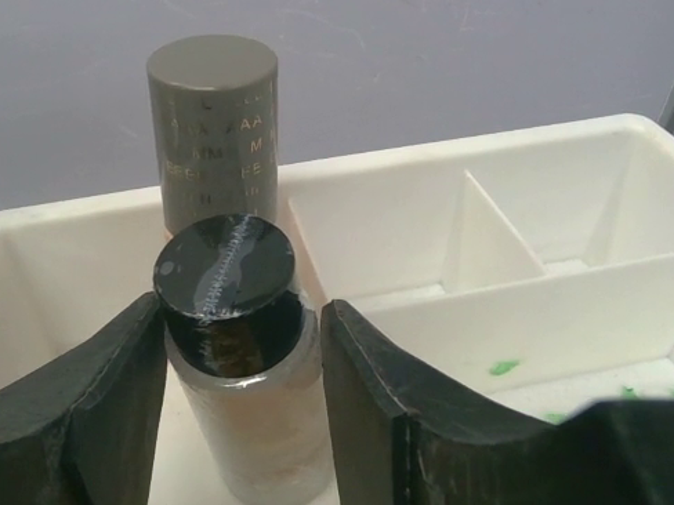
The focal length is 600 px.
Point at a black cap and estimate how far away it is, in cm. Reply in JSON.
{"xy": [223, 280], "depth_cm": 11.9}
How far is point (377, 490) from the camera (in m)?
0.085
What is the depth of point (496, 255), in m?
0.190
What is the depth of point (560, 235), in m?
0.224
